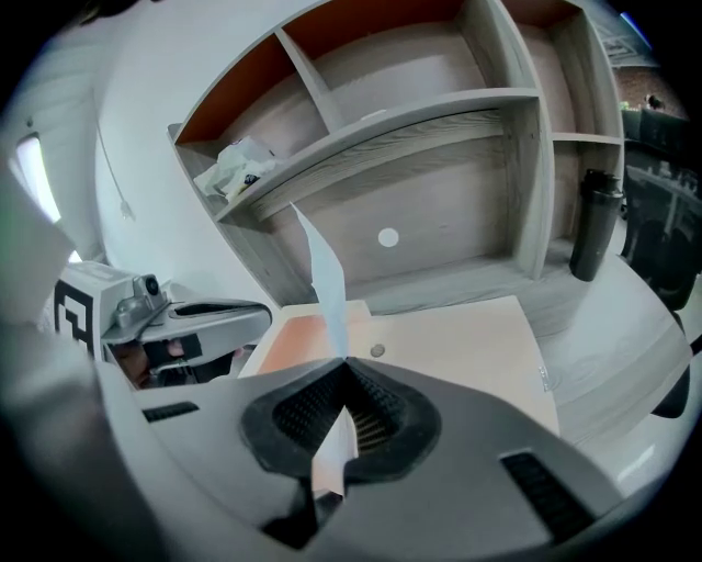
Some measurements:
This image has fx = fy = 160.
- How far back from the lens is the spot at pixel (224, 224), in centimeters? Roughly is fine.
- around 32cm
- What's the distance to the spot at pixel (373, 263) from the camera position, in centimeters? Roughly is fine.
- around 45cm
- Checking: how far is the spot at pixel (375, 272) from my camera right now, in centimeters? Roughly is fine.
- around 47cm
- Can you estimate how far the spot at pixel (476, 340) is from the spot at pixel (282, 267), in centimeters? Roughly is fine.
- around 50cm
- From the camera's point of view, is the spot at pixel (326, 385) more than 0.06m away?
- yes
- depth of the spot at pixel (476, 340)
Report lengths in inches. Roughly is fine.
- around 9in
